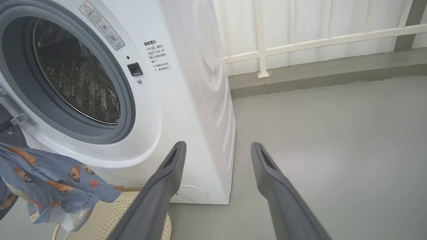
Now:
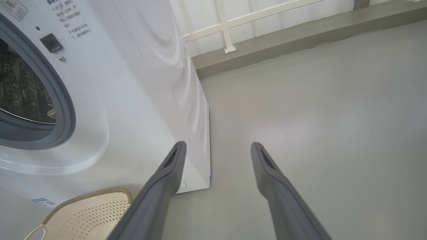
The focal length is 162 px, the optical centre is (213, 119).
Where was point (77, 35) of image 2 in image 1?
[159, 69]
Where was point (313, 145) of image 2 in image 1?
[336, 184]
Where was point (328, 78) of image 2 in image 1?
[359, 118]
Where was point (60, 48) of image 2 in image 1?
[141, 73]
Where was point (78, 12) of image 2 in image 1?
[164, 54]
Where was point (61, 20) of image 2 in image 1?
[150, 57]
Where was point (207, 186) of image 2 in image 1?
[227, 202]
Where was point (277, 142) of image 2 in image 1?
[299, 174]
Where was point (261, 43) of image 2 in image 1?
[294, 73]
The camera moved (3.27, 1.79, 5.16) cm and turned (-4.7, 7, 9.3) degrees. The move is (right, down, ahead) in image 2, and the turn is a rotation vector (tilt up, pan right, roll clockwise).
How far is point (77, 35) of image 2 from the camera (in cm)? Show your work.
In image 1: (159, 69)
Lens distortion: too large to triangulate
Depth ≈ 18.7 cm
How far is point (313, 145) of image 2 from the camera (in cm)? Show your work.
In image 1: (336, 184)
Lens distortion: small
With the camera's turn undone = (336, 184) rotated by (4.7, -7, -9.3) degrees = (312, 148)
Disparity in y = 148 - 145 = 3 px, too small to triangulate
Depth ≈ 45.4 cm
